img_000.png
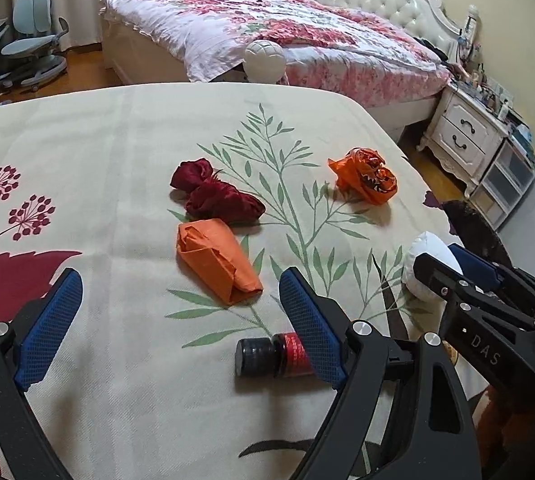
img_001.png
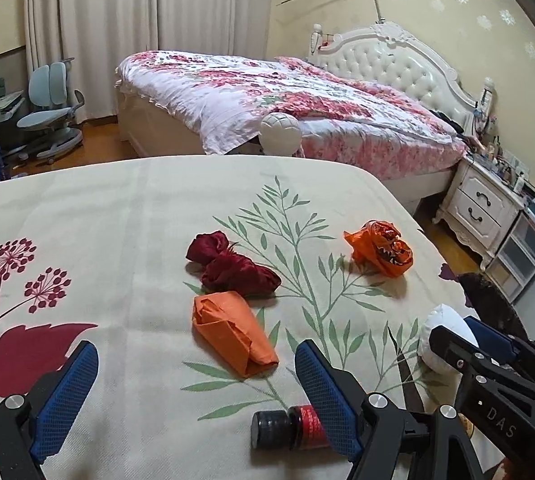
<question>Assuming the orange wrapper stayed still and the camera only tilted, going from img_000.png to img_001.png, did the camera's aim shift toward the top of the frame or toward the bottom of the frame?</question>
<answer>toward the top of the frame</answer>
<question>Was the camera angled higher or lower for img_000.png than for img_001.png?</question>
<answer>lower</answer>
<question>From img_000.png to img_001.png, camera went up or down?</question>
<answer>up</answer>
